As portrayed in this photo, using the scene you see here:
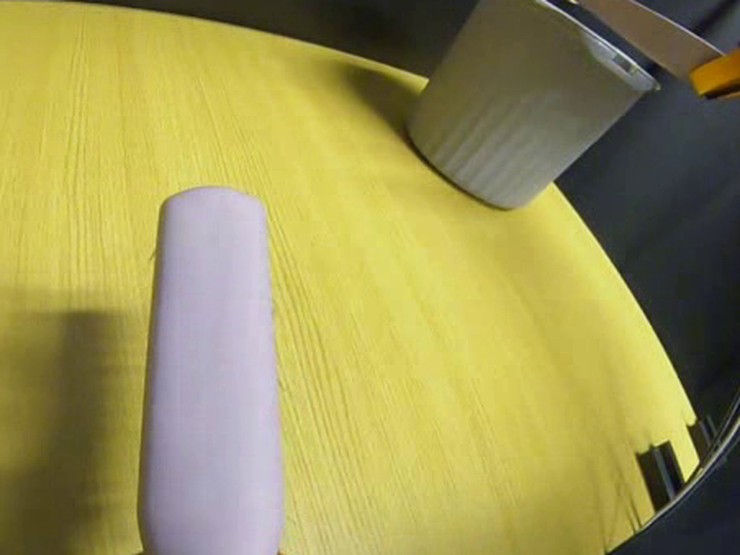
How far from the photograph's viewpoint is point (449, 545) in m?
0.269

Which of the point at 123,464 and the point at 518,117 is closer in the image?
the point at 123,464

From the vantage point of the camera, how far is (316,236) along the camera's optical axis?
384mm

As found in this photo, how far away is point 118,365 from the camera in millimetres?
230

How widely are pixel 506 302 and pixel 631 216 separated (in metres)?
0.418

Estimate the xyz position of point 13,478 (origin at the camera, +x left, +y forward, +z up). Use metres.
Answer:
(0.143, 0.165, -0.096)

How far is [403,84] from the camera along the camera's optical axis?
0.735m

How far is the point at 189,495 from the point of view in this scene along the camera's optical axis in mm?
95

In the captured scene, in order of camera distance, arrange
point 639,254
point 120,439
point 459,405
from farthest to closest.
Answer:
point 639,254, point 459,405, point 120,439

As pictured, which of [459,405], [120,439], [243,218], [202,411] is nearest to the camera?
[202,411]

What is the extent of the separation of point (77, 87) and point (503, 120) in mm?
394

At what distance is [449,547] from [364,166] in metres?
0.376

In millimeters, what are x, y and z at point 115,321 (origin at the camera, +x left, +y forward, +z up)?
(130, 246, -25)

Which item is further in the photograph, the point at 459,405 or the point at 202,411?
the point at 459,405

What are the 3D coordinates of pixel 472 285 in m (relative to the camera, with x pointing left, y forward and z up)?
(-0.091, 0.455, -0.007)

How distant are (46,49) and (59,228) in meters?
0.273

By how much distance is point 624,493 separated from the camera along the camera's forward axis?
401mm

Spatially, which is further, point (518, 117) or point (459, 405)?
point (518, 117)

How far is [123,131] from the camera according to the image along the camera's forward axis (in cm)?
35.4

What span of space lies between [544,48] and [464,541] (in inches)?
17.97

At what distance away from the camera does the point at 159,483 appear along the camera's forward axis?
95 millimetres

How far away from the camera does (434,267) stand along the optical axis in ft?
1.448

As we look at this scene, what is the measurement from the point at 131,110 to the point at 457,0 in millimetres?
518
